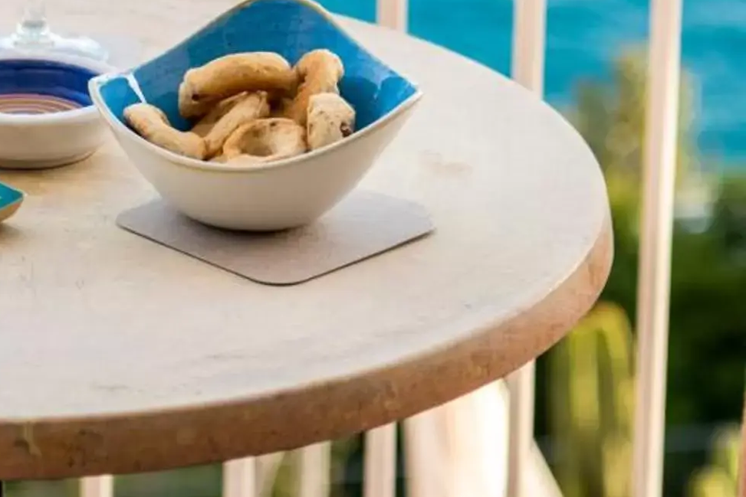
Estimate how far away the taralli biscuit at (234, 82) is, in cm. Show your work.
Edges: (177, 98), (292, 66)
True size ≈ 5.9 cm
Apparent size = √((292 - 177)² + (98 - 66)²) = 119 px
Focal length ≈ 5500 px
Distance from the camera = focal length × true size / apparent size = 5500 × 5.9 / 119 = 272.7 cm
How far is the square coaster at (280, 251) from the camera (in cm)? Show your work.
Edges: (119, 228), (428, 214)
True size ≈ 15.0 cm
Apparent size = √((428 - 119)² + (228 - 214)²) = 309 px
Distance from the camera = focal length × true size / apparent size = 5500 × 15.0 / 309 = 267.0 cm
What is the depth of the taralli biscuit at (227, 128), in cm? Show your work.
Edges: (202, 153), (268, 96)
True size ≈ 4.2 cm
Apparent size = √((268 - 202)² + (153 - 96)²) = 87 px
Distance from the camera = focal length × true size / apparent size = 5500 × 4.2 / 87 = 265.5 cm
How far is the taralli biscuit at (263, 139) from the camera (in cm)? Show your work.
Edges: (222, 145), (305, 137)
True size ≈ 4.0 cm
Apparent size = √((305 - 222)² + (145 - 137)²) = 83 px
Distance from the camera = focal length × true size / apparent size = 5500 × 4.0 / 83 = 265.1 cm
